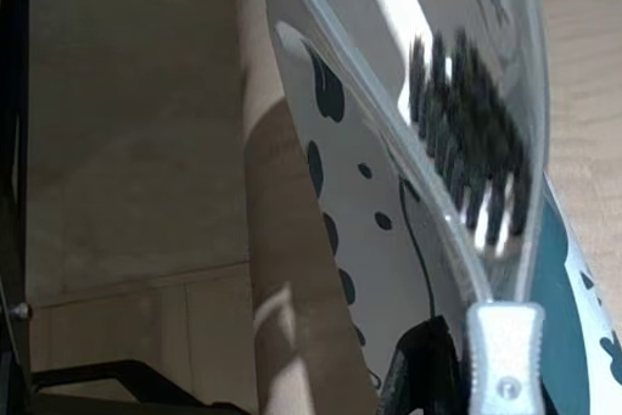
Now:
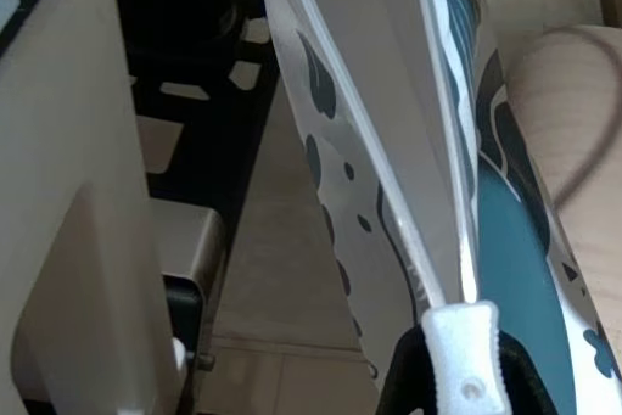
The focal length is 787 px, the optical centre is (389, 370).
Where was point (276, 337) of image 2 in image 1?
[167, 269]
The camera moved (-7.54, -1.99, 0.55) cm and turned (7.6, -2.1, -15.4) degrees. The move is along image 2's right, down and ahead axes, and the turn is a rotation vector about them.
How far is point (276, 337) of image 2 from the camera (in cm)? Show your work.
Same point in image 1: (167, 269)
Lens distortion: small
With the camera's turn undone = (167, 269) rotated by (-7.6, 2.1, 15.4) degrees = (220, 323)
Disparity in x = 220 - 276 = -56 px
Pixels from centre = 220 - 389 = -169 px
Depth = (focal length * move right - pixels from centre * move ahead) / disparity = (787 * (-7.54) - (-169) * 0.55) / (-56) = (-5933.98 - (-92.95)) / (-56) = -5841.03 / (-56) = 104.3 cm
